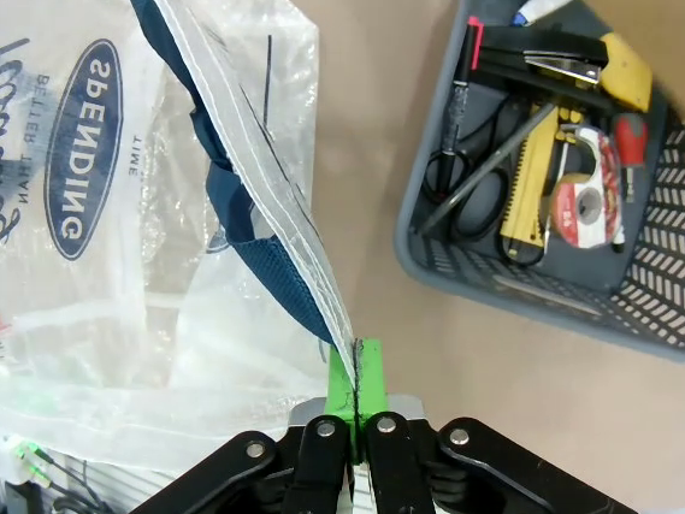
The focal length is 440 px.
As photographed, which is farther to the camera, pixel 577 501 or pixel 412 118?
pixel 412 118

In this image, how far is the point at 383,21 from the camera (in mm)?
315

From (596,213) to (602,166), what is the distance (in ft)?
0.124

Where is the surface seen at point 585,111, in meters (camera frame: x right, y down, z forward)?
(0.187, -0.114, 0.288)

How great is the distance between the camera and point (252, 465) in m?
0.090

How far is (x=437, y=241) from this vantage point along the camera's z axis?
0.326 m

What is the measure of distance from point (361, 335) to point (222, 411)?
145mm

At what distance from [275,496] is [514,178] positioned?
28.7cm

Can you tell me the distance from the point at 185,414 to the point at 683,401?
1.657ft

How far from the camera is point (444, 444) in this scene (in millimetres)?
92

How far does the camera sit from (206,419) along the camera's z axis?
1.199 feet

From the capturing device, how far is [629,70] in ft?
0.906

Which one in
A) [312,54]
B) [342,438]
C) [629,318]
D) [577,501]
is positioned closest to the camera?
[577,501]

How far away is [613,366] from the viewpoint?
34.3cm

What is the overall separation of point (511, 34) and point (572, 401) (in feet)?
1.050

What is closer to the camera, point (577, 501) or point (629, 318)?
point (577, 501)

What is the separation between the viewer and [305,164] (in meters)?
0.337

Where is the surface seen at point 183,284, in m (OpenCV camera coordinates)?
(-0.132, 0.023, 0.347)

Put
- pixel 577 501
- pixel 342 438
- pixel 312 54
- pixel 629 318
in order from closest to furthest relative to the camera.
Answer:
pixel 577 501
pixel 342 438
pixel 629 318
pixel 312 54

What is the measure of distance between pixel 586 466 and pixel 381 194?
1.124 feet

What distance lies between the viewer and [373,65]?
0.321 meters

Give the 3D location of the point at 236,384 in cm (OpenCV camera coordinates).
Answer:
(-9.2, 11.1, 36.2)
